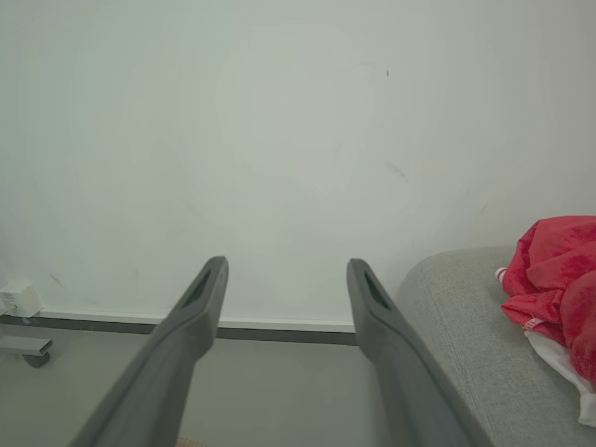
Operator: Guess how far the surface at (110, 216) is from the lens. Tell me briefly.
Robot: The depth is 69.6 cm.
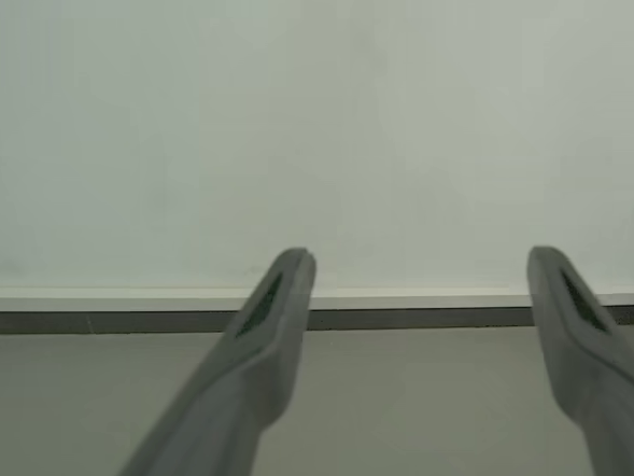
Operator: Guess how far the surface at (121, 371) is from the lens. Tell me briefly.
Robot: The depth is 65.0 cm.
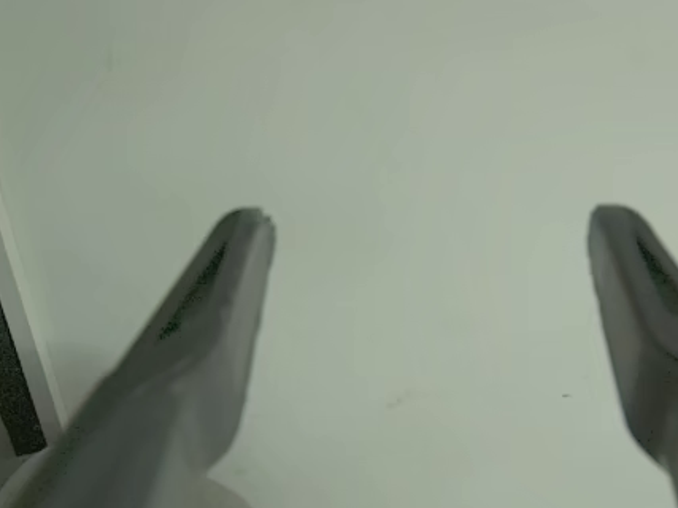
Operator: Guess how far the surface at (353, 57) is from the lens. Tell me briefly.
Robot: The depth is 59.0 cm.
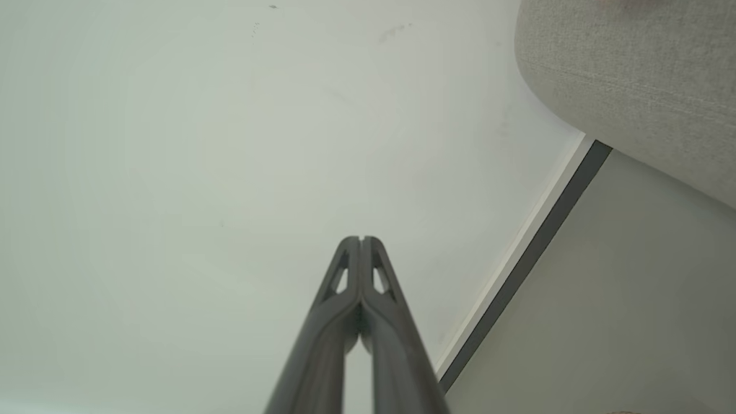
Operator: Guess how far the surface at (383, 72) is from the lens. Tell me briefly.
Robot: The depth is 52.6 cm.
